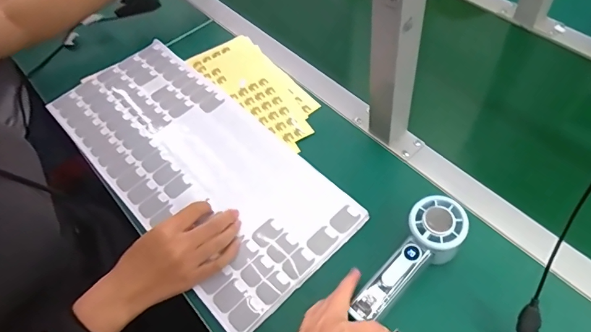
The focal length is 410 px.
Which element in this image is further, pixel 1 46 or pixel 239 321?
pixel 1 46

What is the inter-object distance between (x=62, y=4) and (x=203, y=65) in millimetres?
243

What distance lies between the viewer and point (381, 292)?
398 millimetres

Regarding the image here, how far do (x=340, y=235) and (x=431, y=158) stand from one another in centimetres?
16.1

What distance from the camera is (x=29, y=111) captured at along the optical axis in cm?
86.9

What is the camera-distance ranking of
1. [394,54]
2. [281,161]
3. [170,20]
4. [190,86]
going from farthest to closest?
[170,20], [190,86], [281,161], [394,54]

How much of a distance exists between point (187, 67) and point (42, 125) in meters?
0.386

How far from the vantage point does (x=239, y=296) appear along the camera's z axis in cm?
44.8

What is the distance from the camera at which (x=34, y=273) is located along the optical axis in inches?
17.44

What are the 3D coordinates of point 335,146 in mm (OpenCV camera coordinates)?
(55, -26, 555)

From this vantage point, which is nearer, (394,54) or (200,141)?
(394,54)

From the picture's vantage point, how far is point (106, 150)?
0.592 m

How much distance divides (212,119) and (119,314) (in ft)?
0.899

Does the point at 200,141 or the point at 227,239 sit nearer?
the point at 227,239

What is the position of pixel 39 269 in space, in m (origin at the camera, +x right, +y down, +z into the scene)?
(-0.260, 0.105, 0.451)

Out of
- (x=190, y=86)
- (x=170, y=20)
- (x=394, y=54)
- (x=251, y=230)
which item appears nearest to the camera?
(x=394, y=54)

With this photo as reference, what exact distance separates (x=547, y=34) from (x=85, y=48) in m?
0.802

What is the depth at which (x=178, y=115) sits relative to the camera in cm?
60.6

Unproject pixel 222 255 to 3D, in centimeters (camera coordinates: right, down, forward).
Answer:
(-7.8, 9.6, 45.8)

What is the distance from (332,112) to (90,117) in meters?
0.360

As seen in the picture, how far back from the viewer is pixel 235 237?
477mm

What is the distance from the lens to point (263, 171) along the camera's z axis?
0.541m

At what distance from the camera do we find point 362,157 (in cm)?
54.8
